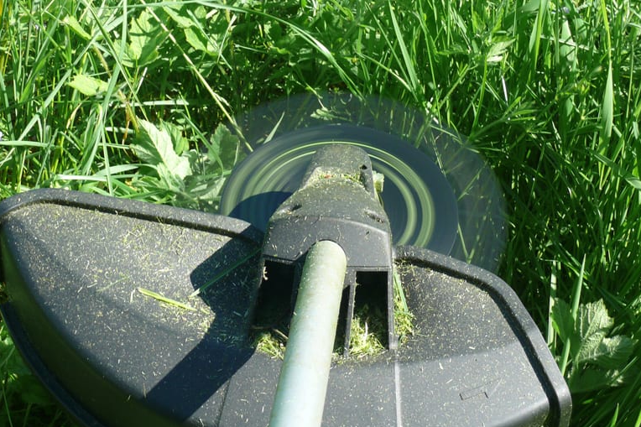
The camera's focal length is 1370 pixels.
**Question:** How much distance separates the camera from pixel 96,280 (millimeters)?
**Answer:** 990

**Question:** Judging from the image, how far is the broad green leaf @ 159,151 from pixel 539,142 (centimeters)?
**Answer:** 34.4

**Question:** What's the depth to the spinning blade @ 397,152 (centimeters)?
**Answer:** 115.8

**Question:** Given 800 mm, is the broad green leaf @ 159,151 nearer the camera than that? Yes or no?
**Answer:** no

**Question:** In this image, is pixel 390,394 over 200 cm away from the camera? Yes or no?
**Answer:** no

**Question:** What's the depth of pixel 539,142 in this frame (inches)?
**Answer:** 48.5

